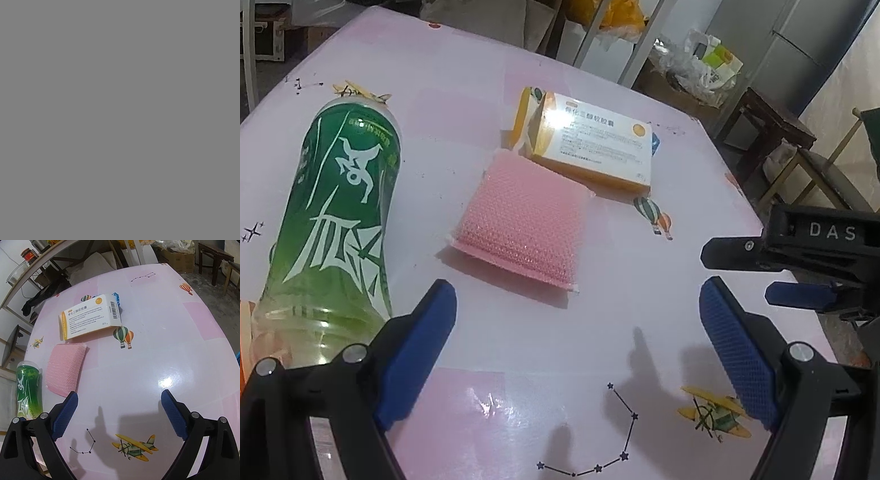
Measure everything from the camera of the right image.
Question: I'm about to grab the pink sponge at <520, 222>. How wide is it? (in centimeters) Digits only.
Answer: 7.8

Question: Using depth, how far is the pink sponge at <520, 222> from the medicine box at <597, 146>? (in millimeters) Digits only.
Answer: 124

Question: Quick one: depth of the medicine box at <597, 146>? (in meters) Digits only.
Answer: 0.313

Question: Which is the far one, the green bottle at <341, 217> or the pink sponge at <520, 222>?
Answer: pink sponge

